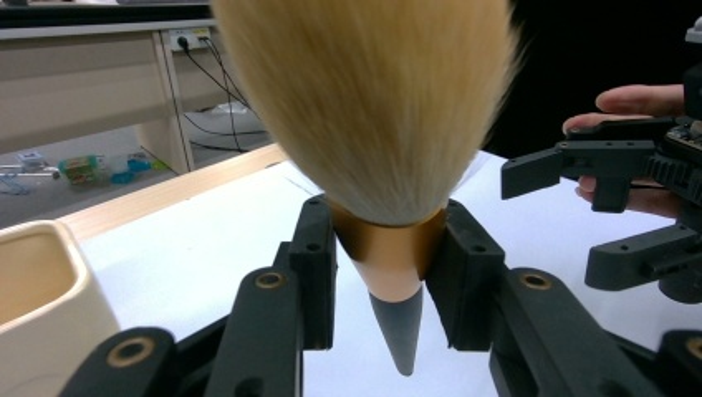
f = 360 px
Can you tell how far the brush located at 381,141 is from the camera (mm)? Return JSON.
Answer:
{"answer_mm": 63}
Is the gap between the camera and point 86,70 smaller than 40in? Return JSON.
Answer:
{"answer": false}
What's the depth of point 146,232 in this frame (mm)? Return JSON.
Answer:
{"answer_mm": 364}
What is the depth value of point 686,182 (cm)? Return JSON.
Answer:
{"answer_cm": 18.4}
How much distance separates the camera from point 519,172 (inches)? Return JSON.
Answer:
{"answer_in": 8.4}
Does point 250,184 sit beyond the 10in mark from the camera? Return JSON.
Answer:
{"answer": true}
